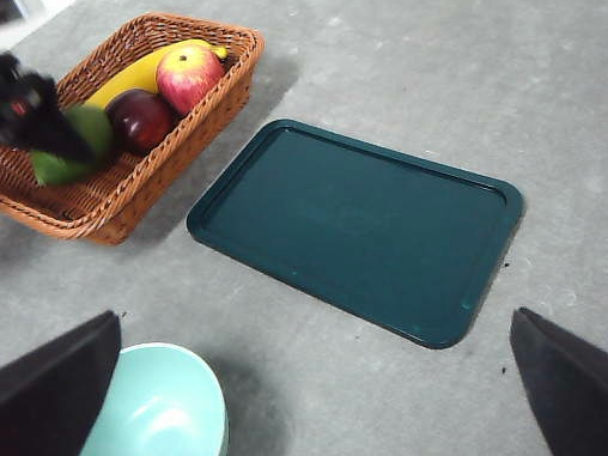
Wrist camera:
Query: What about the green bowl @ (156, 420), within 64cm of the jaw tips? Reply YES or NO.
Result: YES
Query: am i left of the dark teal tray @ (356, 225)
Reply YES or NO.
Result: YES
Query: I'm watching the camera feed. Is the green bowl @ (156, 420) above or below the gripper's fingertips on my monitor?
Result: Below
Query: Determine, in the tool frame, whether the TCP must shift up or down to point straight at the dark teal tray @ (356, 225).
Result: Down
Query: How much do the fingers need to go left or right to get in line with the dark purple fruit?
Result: Left: 16.8cm
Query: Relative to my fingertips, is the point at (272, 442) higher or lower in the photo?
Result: Lower
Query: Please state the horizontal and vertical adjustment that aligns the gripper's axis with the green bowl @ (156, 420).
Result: Left: 11.5cm, down: 21.8cm
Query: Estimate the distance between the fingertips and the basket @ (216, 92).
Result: Roughly 43.0cm
